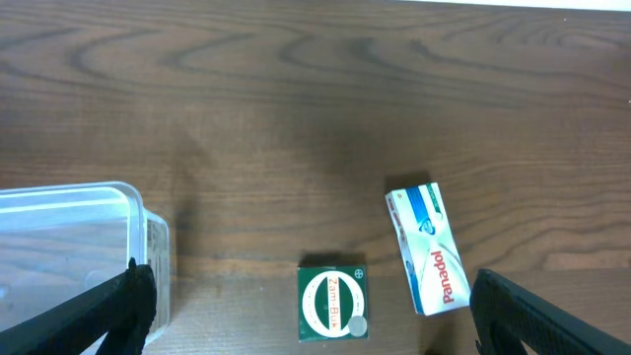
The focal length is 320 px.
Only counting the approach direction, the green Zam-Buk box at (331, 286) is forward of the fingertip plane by fifteen centimetres.
